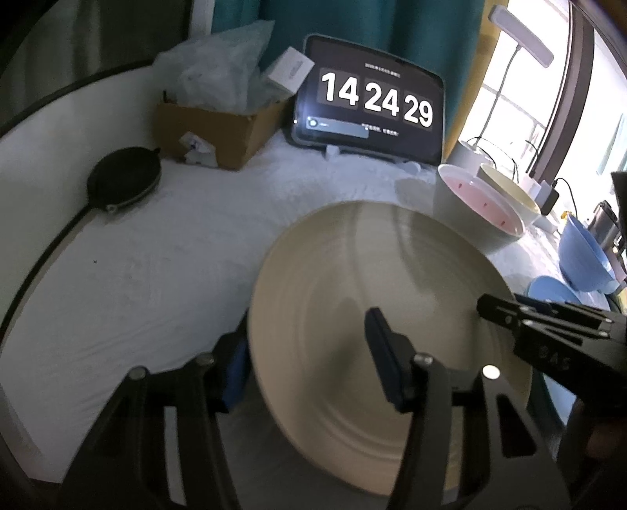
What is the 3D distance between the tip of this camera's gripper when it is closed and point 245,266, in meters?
0.061

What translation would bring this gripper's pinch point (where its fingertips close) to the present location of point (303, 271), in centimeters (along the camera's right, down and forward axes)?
(-0.4, -2.4, 1.1)

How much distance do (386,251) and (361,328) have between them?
2.59 inches

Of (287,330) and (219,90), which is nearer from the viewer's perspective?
(287,330)

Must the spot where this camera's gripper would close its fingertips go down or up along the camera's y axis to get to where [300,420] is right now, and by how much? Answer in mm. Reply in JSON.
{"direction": "down", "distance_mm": 32}

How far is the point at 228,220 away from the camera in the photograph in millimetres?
190

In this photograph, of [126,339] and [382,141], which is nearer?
[126,339]

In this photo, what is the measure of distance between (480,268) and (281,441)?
18.8cm

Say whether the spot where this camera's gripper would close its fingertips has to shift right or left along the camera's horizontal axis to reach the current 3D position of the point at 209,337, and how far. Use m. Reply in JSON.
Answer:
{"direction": "left", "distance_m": 0.058}

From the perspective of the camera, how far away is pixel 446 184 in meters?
0.192

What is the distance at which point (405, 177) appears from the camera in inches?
12.18

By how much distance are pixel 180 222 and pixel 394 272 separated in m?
0.175

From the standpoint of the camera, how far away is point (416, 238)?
0.183 meters

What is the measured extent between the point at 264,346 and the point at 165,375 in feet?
0.142

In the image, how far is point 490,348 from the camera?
0.126 m

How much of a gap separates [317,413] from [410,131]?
374 millimetres

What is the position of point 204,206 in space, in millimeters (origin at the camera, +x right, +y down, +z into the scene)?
(-95, -41, 196)

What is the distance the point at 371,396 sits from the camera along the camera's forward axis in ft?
0.356

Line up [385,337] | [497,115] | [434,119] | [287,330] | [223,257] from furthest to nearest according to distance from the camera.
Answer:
[497,115] → [434,119] → [223,257] → [287,330] → [385,337]

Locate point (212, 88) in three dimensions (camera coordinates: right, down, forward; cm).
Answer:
(-9.6, -15.9, 17.9)

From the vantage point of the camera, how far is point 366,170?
29.6 centimetres

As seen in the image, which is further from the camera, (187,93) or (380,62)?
(380,62)

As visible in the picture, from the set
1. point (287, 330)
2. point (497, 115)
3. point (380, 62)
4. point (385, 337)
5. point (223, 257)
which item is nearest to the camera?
point (385, 337)

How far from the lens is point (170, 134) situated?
0.213 metres

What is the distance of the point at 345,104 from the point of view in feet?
0.938

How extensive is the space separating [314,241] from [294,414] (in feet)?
0.337

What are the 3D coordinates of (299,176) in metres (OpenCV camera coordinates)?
(-0.013, -0.084, 0.255)
